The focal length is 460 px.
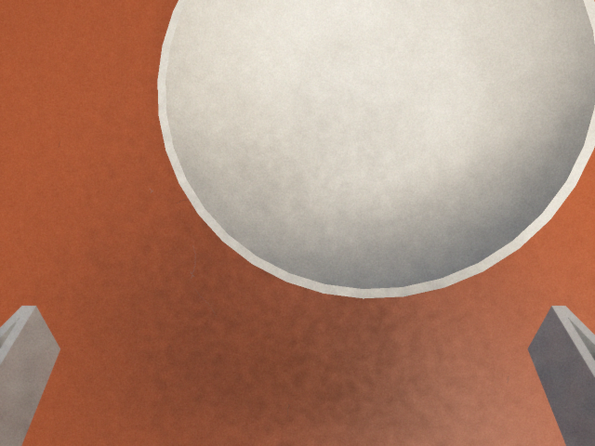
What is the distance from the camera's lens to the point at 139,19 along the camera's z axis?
0.213m

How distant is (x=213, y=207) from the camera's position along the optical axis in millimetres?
162

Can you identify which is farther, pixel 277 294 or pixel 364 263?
pixel 277 294

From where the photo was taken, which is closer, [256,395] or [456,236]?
[456,236]

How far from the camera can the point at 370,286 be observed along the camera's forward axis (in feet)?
0.492

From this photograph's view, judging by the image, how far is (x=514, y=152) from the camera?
16.7cm

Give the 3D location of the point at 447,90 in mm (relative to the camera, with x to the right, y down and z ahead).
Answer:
(60, -53, 186)

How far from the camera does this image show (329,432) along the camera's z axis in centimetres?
18.6

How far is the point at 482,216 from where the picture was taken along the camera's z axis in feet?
0.532

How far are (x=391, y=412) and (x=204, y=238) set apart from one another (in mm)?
105

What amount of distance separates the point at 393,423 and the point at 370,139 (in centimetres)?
11.3

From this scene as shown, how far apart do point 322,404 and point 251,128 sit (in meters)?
0.116

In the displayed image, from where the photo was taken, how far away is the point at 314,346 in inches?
7.48

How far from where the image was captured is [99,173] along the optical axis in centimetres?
21.0

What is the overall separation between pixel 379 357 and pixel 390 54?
123 mm

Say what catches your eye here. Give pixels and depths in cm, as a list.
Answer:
- bowl [377,132]: 18.9 cm

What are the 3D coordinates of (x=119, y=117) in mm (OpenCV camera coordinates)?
(-81, -48, 210)

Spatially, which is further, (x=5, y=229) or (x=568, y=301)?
(x=5, y=229)
